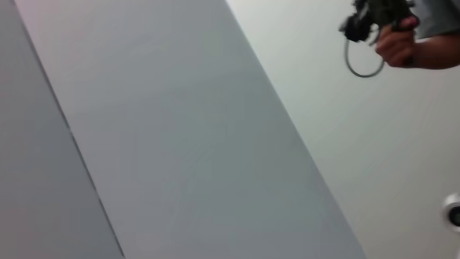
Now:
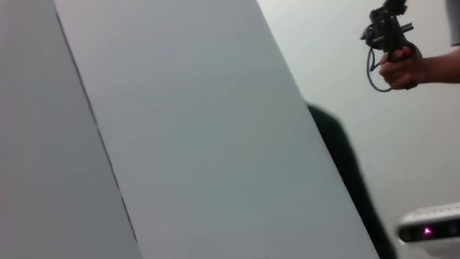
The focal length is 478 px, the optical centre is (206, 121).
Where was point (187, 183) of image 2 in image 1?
[171, 194]
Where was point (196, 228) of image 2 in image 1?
[183, 239]
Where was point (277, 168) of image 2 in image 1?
[260, 173]
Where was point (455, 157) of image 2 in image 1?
[423, 143]
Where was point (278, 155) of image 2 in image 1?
[261, 159]
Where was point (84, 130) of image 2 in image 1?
[62, 147]
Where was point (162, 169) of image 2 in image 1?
[145, 181]
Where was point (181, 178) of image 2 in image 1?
[164, 189]
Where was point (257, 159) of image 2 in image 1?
[240, 165]
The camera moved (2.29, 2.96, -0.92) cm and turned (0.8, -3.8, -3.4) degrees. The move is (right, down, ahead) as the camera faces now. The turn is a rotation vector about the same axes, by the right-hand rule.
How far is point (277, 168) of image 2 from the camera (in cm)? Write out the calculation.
Match in image 1: (260, 173)
Lens distortion: small
Without the rotation = (260, 173) rotated by (-0.8, 3.8, 3.4) degrees = (289, 184)
Parallax in y = 184 - 168 = 16 px
Pixels from centre = 184 - 121 = 63 px
Depth = (focal length * move down - pixels from centre * move ahead) / parallax = (478 * 2.96 - 63 * (-0.92)) / 16 = (1414.88 - (-57.96)) / 16 = 1472.84 / 16 = 92.1 cm
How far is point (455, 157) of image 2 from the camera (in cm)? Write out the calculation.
Match in image 1: (423, 143)
Lens distortion: small
Without the rotation = (423, 143) rotated by (-0.8, 3.8, 3.4) degrees = (461, 165)
Parallax in y = 165 - 157 = 8 px, too small to triangulate
Depth by eye: about 200.2 cm
